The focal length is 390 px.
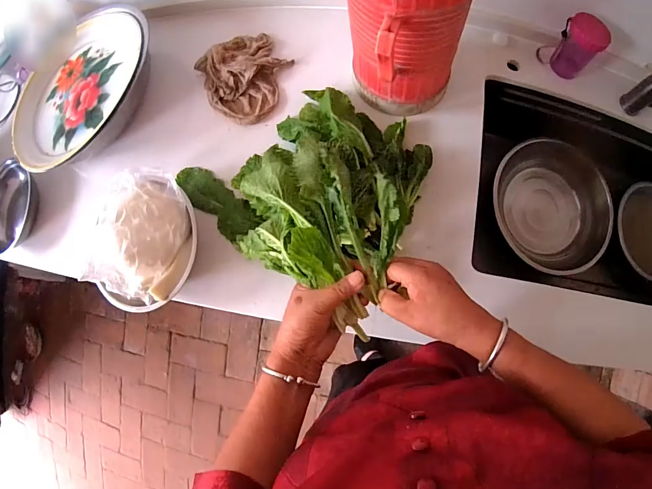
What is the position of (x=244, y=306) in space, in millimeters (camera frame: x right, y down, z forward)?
(-127, 93, 582)

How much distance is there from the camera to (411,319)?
36.7 cm

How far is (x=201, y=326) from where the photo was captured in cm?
133.3

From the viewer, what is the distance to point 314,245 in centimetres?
40.9

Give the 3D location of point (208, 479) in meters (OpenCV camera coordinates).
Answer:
(-0.123, 0.232, 0.322)

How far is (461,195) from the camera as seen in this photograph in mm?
566

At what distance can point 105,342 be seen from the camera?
1.381 meters

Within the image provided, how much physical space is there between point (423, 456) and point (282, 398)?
19.3cm

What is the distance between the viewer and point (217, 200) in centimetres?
60.7

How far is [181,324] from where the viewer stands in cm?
135.1

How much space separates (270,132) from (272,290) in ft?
0.840

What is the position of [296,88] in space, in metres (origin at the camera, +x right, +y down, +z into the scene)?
(-0.053, -0.270, 0.625)

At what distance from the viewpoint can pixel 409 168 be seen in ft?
1.763

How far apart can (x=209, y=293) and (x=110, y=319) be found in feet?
3.668

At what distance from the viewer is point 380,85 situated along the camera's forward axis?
0.533 meters

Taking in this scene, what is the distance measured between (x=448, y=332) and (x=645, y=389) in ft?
3.729
